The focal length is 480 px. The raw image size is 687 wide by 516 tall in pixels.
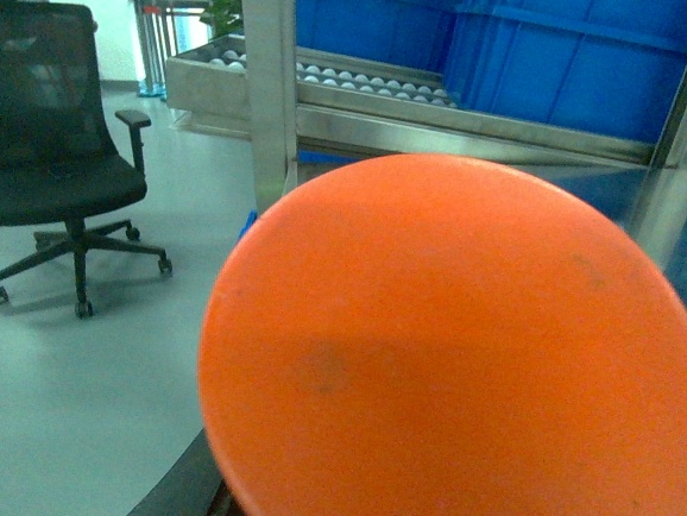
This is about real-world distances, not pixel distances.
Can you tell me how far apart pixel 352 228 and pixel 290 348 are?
0.065 ft

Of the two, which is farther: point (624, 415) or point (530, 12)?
point (530, 12)

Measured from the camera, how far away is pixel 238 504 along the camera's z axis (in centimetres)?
6.9

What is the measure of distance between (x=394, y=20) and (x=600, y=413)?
48.62 inches

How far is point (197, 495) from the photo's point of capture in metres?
0.069

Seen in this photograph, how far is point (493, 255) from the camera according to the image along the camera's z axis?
0.221ft

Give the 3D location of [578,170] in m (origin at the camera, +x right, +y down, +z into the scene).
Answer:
(0.352, -0.131, 0.714)

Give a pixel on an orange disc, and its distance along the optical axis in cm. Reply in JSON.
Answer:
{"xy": [452, 359], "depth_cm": 6.2}

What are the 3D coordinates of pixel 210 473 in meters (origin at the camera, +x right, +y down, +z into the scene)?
(-0.020, 0.033, 0.072)

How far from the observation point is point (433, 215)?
2.80 inches

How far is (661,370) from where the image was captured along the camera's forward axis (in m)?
0.062

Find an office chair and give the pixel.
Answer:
(54, 157)

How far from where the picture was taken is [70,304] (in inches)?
67.64

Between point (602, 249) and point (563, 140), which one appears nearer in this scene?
point (602, 249)

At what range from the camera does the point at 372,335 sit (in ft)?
0.207

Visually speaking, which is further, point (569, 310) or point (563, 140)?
point (563, 140)

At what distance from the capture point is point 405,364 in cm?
6.1

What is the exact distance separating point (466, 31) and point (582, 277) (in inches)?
37.65

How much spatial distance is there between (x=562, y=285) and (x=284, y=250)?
39mm
